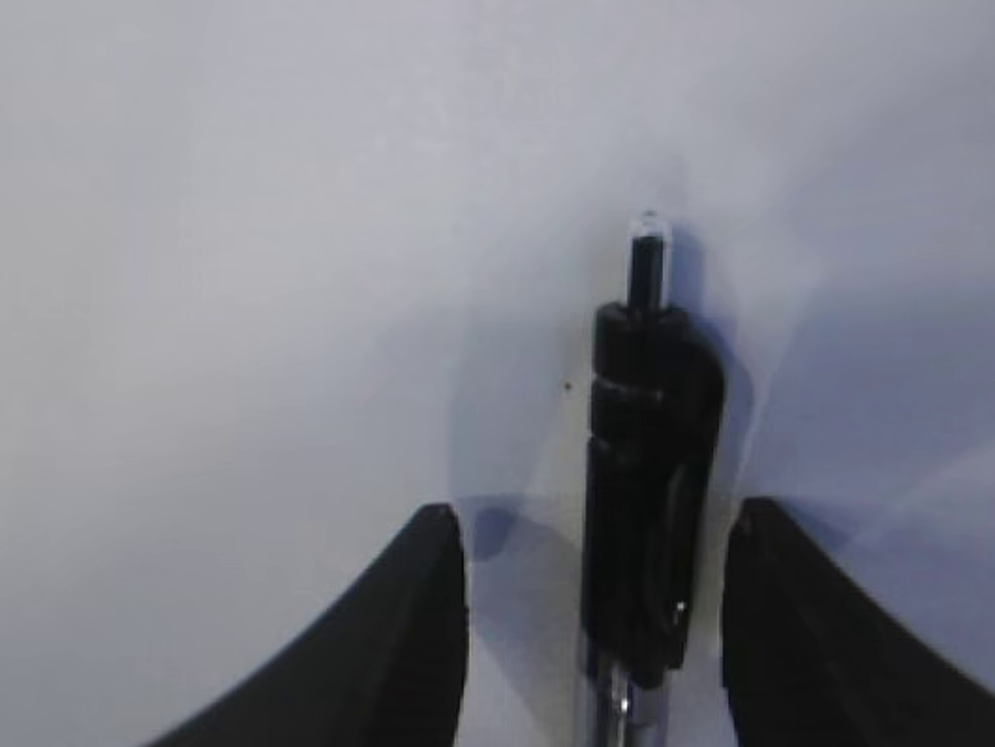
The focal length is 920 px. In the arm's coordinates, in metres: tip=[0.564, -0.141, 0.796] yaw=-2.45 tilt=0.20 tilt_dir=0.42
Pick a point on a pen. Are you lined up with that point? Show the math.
Pen: pixel (635, 541)
Going straight down, the gripper lands at: (591, 529)
Gap right in the picture ~ 0.006 m
Gap up in the picture ~ 0.003 m
Picture right, in the arm's axes = (cos(yaw), sin(yaw)) = (cos(-2.45), sin(-2.45)) = (-0.770, -0.638)
Picture up, in the arm's axes = (-sin(yaw), cos(yaw)) = (0.638, -0.770)
Move = gap right * picture right + gap up * picture up = 0.006 * (-0.770, -0.638) + 0.003 * (0.638, -0.770) = (-0.003, -0.006) m
Target = tip + move = (0.564, -0.141) + (-0.003, -0.006) = (0.561, -0.147) m
Distance to move = sqrt((-0.003)**2 + (-0.006)**2) = 0.007 m
Lined up (within 0.02 m)? 0.007 < 0.02, so yes
